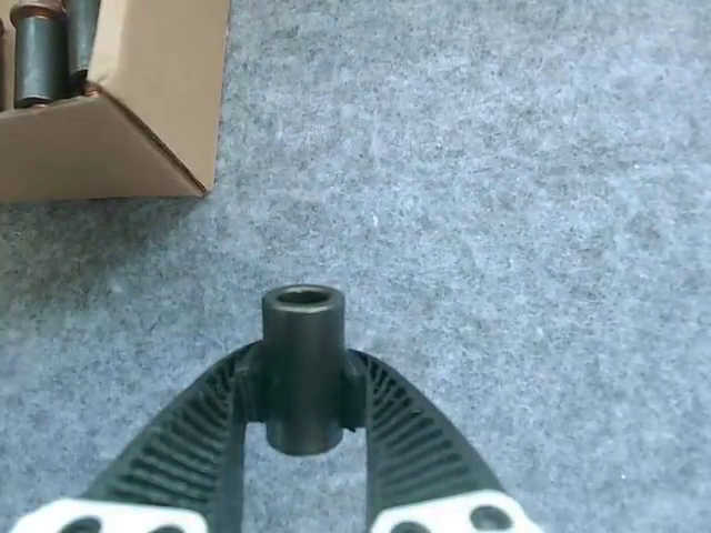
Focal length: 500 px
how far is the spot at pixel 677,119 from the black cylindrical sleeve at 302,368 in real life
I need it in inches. 5.9
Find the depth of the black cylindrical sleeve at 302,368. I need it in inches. 4.1
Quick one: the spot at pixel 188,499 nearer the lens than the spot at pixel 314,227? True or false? True.
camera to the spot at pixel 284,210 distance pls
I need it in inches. 6.7
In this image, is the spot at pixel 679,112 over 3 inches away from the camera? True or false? True.
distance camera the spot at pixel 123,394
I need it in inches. 6.3
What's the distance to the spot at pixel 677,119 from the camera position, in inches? 6.6
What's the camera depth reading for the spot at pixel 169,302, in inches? 6.6
